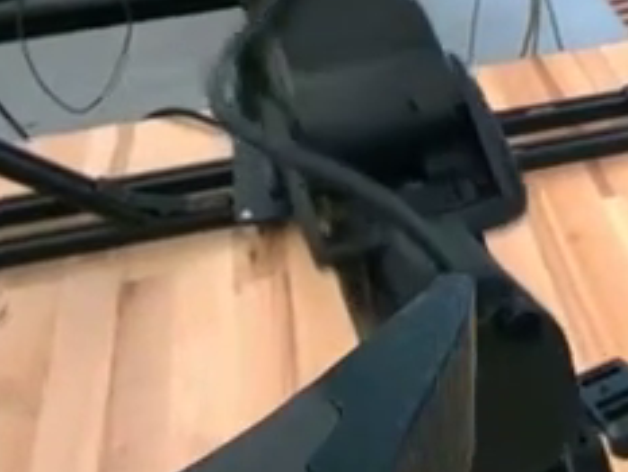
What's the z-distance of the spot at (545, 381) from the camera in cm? 28.5 cm
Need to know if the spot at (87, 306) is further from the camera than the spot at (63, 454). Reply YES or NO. YES
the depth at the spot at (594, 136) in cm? 80.2 cm
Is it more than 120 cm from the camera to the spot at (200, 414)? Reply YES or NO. NO
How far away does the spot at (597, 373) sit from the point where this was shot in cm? 40.8 cm
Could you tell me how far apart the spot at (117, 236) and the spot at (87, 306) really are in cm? 7.3 cm
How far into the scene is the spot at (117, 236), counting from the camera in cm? 81.7 cm
